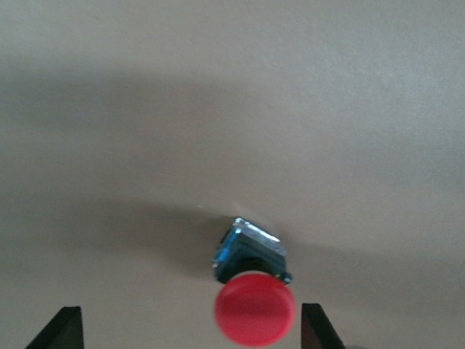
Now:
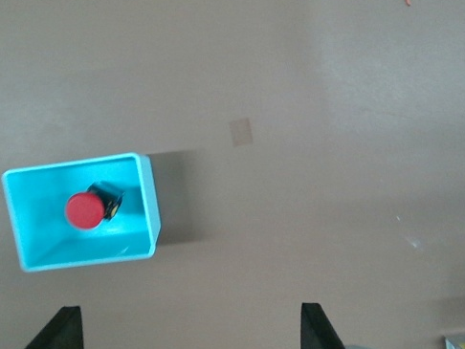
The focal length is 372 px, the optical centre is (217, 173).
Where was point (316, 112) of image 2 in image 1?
[100, 49]
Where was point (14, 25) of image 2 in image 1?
out of view
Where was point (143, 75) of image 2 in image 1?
out of view
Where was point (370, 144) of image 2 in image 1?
[189, 138]
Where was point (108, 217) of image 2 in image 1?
out of view
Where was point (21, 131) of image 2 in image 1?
out of view
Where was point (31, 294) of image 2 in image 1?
out of view
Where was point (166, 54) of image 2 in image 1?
out of view
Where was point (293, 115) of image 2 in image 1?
[56, 43]
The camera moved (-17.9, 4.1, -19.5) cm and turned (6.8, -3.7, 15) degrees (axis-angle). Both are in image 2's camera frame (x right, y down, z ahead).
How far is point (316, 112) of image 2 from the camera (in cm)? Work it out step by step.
Same point in image 1: (100, 49)
Lens distortion: small
With the camera's turn undone = (100, 49) rotated by (-6.8, 3.7, -15) degrees = (107, 127)
Shift in x = 107 − 316 = -209 px
Pixels from centre = 107 − 217 = -110 px
Depth = (focal length × move right − pixels from centre × move ahead) ÷ shift = (372 × (-17.9) − (-110) × (-19.5)) ÷ (-209) = (-6658.8 − 2145) ÷ (-209) = -8803.8 ÷ (-209) = 42.1 cm
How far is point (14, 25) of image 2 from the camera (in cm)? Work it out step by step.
Same point in image 1: out of view, so can't triangulate
Depth ≈ 42.0 cm
